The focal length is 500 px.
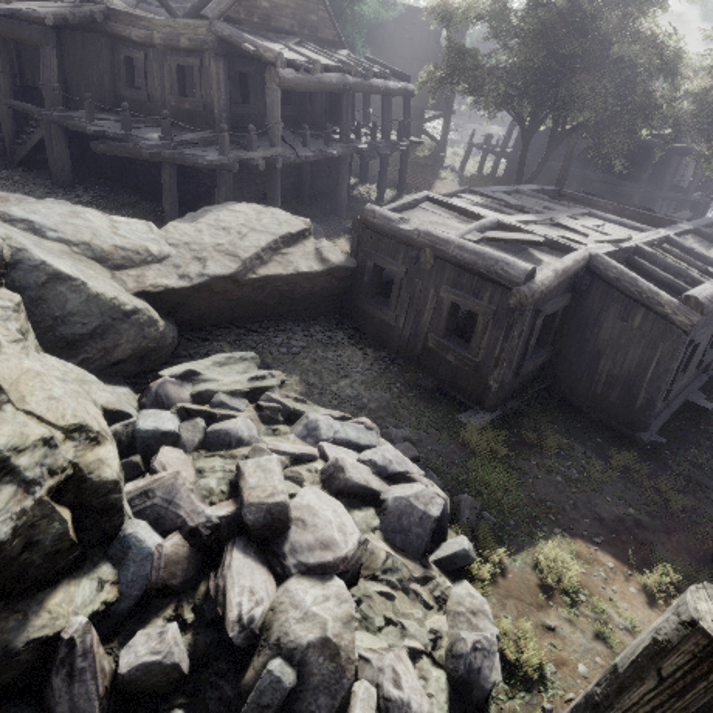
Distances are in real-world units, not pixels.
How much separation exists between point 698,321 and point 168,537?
9.56m

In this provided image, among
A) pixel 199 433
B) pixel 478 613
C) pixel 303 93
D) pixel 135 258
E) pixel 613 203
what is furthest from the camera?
pixel 303 93

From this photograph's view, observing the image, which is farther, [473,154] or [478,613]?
[473,154]

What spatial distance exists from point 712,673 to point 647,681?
387 millimetres

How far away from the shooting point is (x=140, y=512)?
5.59 meters

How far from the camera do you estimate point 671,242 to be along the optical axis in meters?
12.9

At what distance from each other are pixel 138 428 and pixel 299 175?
16.4 m

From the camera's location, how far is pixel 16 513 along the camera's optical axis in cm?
393

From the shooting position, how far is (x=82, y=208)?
37.4 ft

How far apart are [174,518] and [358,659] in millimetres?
2415

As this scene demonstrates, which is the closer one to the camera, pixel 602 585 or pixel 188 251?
pixel 602 585

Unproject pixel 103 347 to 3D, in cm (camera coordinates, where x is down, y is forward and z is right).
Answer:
(-14, 813, -410)

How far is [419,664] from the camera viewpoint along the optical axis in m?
5.18

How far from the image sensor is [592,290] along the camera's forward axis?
10424mm

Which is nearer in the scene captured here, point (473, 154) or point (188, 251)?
point (188, 251)

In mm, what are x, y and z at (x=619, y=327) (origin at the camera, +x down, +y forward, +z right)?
(-593, 10136, 5430)

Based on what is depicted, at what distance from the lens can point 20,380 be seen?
469cm

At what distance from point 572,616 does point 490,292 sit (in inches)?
221

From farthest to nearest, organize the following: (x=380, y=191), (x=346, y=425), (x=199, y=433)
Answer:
(x=380, y=191) > (x=346, y=425) > (x=199, y=433)

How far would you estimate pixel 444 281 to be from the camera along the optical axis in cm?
1033

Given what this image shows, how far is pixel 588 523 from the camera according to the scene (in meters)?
8.21

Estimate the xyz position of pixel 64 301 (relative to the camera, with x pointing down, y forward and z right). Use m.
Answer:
(-0.84, 7.71, -4.47)

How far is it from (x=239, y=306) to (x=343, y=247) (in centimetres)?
726
